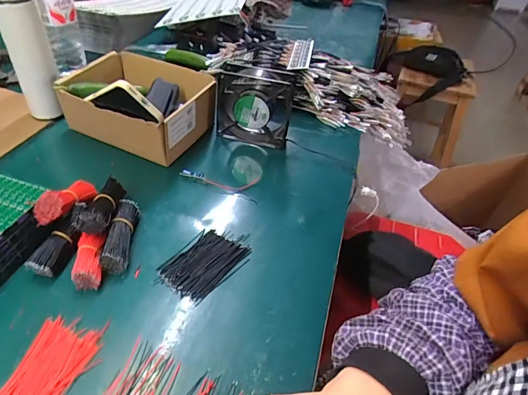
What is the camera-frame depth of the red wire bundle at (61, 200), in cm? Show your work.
Edges: (34, 217), (92, 184)
Actual size across the line of sight ≈ 8.8 cm
Size in pixels = √((92 - 34)² + (217 - 184)²) = 67 px
Focal length ≈ 370 px
Distance = focal length × actual size / size in pixels = 370 × 8.8 / 67 = 48.6 cm
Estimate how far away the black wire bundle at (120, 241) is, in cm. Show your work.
Edges: (133, 201), (109, 274)
Actual size across the line of sight ≈ 9.7 cm
Size in pixels = √((133 - 109)² + (274 - 201)²) = 77 px
Distance = focal length × actual size / size in pixels = 370 × 9.7 / 77 = 46.6 cm
